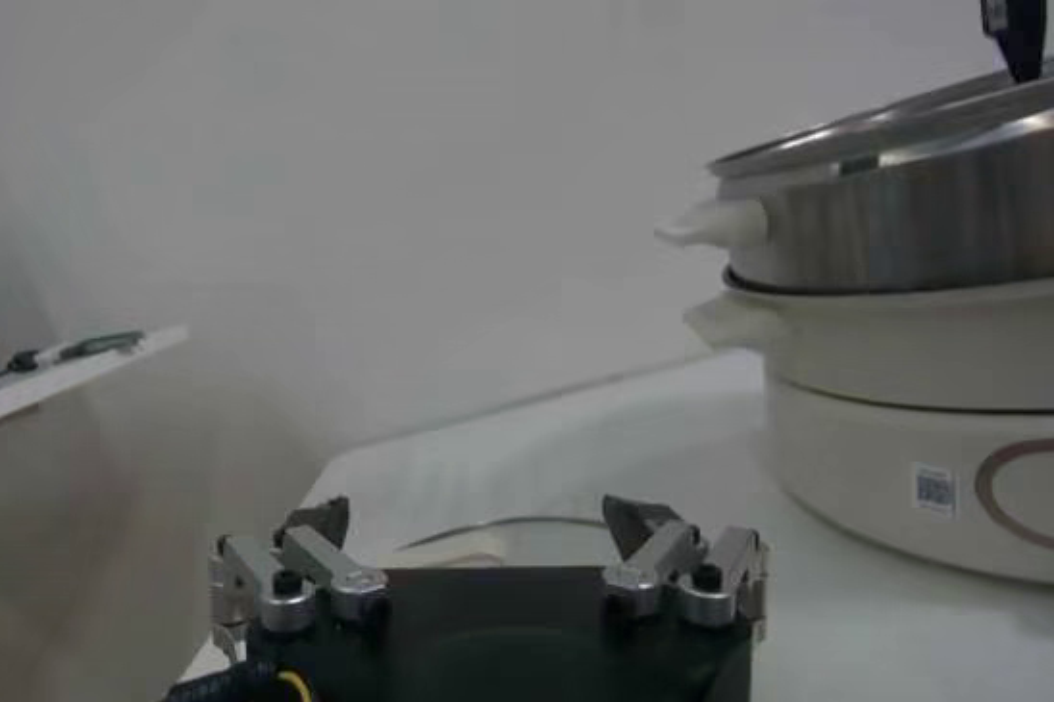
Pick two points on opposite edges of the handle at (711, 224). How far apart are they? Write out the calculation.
True size ~ 5.7 cm
Opposite edges: (666, 224), (766, 224)
Size in pixels = 766 - 666 = 100 px
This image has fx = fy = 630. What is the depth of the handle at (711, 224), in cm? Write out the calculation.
Distance from the camera = focal length * true size / size in pixels = 630 * 5.7 / 100 = 35.9 cm
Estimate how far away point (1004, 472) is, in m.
0.271
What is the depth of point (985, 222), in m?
0.245
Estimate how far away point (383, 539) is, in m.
0.513
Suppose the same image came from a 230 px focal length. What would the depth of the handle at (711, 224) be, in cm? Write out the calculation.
Distance from the camera = focal length * true size / size in pixels = 230 * 5.7 / 100 = 13.1 cm
